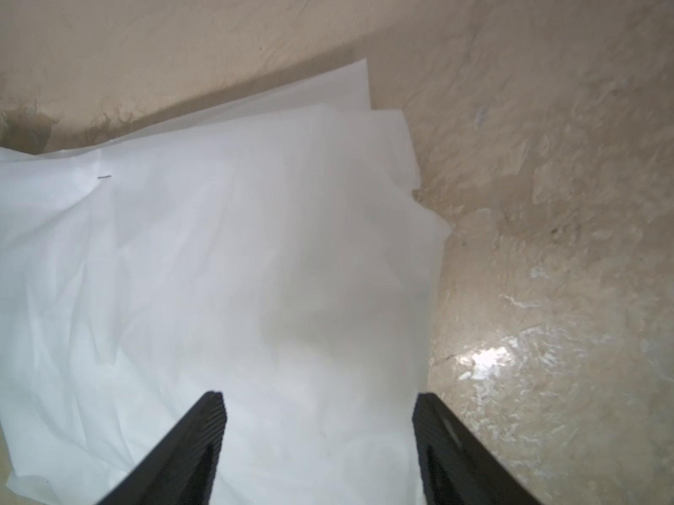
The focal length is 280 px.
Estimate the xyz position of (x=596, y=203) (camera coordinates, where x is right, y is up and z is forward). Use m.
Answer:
(0.116, 0.020, 0.135)

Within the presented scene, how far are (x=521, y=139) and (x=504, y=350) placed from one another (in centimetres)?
9.7

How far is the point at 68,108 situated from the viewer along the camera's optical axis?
191 millimetres

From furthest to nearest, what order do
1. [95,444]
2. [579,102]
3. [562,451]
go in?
[95,444], [562,451], [579,102]

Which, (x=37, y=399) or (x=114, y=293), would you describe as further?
(x=37, y=399)

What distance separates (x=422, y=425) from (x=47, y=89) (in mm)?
308

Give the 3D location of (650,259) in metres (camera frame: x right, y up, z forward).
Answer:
(0.137, -0.003, 0.134)

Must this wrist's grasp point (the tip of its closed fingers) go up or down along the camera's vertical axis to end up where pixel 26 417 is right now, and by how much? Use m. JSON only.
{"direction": "down", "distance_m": 0.062}

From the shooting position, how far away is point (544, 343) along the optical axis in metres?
0.15

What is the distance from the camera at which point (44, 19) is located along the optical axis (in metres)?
0.19

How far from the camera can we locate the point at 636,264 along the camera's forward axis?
135mm

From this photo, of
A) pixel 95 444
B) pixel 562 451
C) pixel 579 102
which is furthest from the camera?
pixel 95 444

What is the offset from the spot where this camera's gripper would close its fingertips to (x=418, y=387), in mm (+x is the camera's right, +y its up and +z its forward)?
(48, -18, 61)

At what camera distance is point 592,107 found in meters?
0.13

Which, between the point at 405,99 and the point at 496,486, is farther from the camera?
the point at 405,99

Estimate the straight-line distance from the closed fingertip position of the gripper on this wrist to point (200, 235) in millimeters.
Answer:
104

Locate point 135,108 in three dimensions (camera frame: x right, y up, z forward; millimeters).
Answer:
(-133, 88, 178)

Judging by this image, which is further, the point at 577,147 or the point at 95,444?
the point at 95,444

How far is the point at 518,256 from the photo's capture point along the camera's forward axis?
0.14 metres

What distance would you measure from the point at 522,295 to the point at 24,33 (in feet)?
1.21

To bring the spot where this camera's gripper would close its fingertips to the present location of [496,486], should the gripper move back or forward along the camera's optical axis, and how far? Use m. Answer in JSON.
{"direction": "back", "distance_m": 0.033}

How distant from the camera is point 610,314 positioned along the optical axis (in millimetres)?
140

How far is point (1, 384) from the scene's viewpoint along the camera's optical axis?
190 millimetres

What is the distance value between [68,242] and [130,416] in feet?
0.37

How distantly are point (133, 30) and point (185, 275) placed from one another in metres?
0.15

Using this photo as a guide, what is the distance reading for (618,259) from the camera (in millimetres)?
136

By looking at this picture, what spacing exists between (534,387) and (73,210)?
0.960ft
